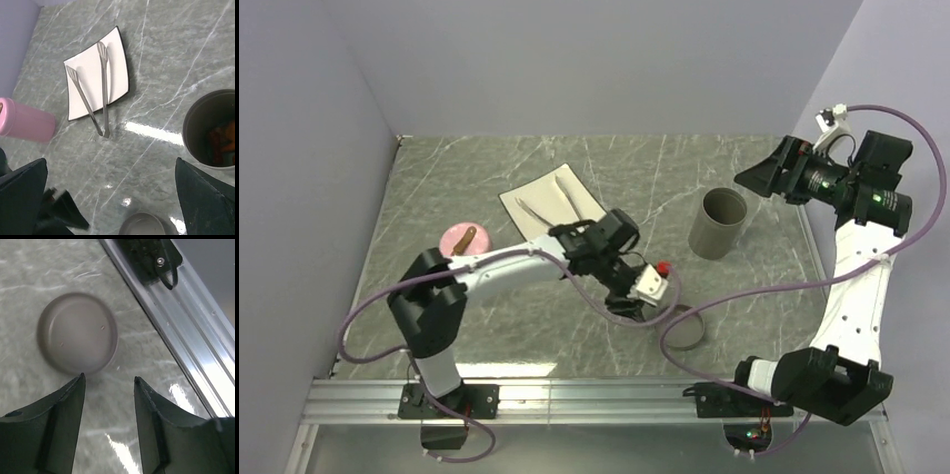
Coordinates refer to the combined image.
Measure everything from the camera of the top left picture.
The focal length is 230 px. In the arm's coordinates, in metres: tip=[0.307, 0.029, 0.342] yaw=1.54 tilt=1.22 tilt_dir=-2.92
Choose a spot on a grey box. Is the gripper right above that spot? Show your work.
Grey box: pixel (216, 105)
Spot straight below the gripper: (219, 184)
Gap right in the picture ≈ 0.031 m
Gap up in the picture ≈ 0.111 m
Picture right, in the arm's axes = (cos(yaw), sin(yaw)) = (cos(1.54), sin(1.54)) = (0.031, 1.000)
Picture up, in the arm's axes = (-sin(yaw), cos(yaw)) = (-1.000, 0.031)
Move = gap right × picture right + gap up × picture up = 0.031 × (0.031, 1.000) + 0.111 × (-1.000, 0.031) = (-0.110, 0.034) m
Target = tip + move = (0.307, 0.029) + (-0.110, 0.034) = (0.197, 0.063) m
Length of the move = √((-0.110)² + 0.034²) = 0.115 m
Lined up (within 0.02 m)? 0.115 ≥ 0.02, so no
